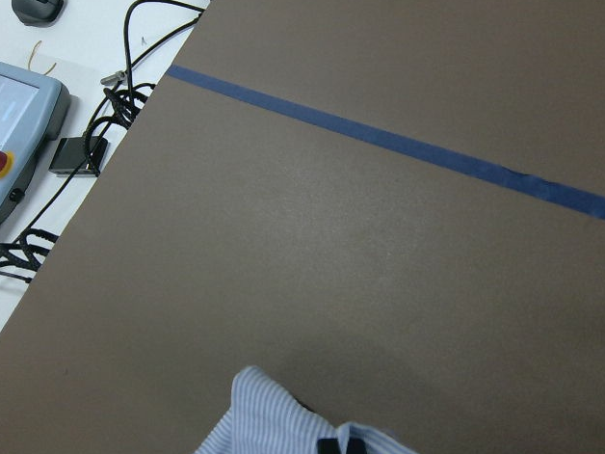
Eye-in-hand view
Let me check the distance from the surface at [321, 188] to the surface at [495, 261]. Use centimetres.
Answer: 10.1 centimetres.
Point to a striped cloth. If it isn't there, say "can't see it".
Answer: [274, 418]
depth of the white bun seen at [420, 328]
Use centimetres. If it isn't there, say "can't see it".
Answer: can't see it
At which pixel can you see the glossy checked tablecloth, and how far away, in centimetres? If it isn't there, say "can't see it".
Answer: can't see it
